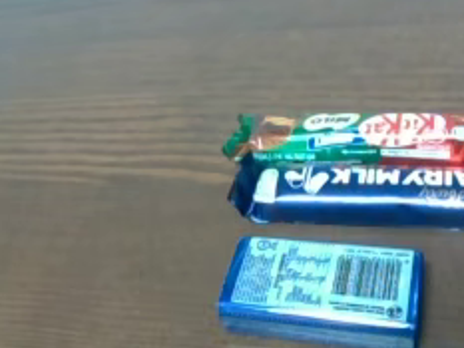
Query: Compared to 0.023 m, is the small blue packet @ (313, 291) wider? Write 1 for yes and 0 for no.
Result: 1
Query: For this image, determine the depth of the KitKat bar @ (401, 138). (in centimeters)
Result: 30.9 cm
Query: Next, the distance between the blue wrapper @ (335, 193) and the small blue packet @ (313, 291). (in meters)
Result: 0.059 m
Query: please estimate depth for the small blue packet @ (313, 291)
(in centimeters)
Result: 25.0 cm
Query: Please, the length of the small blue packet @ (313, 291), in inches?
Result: 3.0 in
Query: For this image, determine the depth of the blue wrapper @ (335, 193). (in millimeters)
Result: 294 mm
